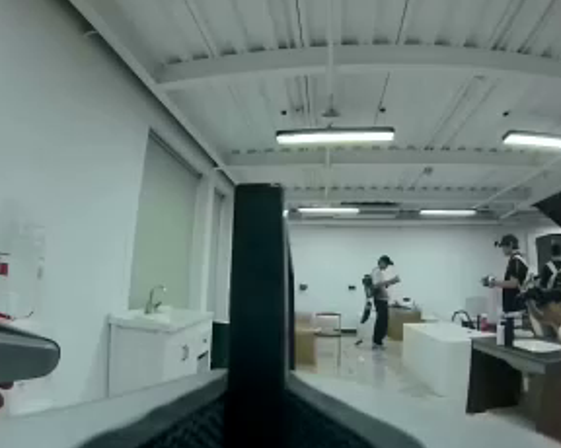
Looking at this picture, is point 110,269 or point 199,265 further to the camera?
point 199,265

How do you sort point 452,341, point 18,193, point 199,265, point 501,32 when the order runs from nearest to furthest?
point 18,193 < point 501,32 < point 452,341 < point 199,265

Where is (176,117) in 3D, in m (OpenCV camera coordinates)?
(-1.019, -1.058, 2.714)

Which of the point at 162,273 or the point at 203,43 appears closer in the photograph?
the point at 203,43

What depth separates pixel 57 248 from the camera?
4.794 ft

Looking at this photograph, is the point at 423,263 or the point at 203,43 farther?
the point at 423,263

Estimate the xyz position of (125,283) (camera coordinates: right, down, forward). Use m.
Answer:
(-1.235, 0.480, 2.147)

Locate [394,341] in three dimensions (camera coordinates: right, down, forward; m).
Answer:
(2.238, 2.278, 5.382)

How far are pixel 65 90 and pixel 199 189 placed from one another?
2561 millimetres

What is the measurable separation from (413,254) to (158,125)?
5.00 meters

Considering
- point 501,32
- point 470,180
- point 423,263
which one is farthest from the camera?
point 423,263

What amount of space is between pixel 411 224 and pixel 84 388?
574.6cm

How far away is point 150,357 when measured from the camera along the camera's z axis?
182.8 cm

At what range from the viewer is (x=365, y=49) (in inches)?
79.49

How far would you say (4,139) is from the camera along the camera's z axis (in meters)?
1.08

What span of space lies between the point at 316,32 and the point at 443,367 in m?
3.27

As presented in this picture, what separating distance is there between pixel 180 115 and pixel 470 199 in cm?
493.1

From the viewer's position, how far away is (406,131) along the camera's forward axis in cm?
336.2

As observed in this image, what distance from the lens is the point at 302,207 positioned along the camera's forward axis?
5317mm

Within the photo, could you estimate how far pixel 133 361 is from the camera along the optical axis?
72.06 inches

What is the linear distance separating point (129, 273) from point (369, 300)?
4.16 meters

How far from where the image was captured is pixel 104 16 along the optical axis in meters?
1.48

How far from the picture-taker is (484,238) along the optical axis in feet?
17.76
